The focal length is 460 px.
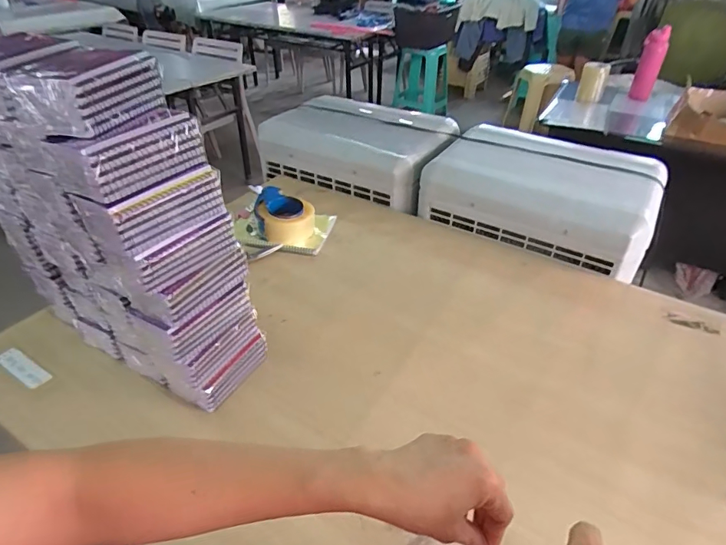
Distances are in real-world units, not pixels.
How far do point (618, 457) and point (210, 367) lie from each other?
0.575 meters

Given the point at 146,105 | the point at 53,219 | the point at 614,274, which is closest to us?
the point at 146,105

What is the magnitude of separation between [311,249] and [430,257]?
0.265 meters

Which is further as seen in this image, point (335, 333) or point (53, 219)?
point (335, 333)

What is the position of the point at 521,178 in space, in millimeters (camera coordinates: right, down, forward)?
(379, -225, 1103)

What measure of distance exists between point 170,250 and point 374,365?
1.220 feet

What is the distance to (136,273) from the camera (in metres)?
0.515

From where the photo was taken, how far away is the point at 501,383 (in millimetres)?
721

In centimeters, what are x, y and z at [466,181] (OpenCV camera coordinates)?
(23.6, -20.8, 105.6)

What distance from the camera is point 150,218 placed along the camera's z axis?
1.648 ft

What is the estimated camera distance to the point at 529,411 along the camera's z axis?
68.3 centimetres

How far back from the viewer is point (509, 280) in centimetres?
94.1

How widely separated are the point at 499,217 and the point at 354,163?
15.53 inches

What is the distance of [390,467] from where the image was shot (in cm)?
33.1

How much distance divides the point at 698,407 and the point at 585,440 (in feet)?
0.674

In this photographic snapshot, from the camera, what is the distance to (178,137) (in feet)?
1.701

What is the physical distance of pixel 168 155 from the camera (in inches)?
20.35

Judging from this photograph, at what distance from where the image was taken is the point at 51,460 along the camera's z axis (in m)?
0.312

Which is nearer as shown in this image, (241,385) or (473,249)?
(241,385)

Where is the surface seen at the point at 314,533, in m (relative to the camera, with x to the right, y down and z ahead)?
(-0.058, 0.310, 0.548)

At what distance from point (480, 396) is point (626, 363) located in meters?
0.264

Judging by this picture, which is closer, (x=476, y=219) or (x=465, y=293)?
(x=465, y=293)

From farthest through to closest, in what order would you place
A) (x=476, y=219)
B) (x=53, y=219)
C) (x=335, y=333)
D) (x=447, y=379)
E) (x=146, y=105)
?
(x=476, y=219) > (x=335, y=333) > (x=447, y=379) > (x=53, y=219) > (x=146, y=105)
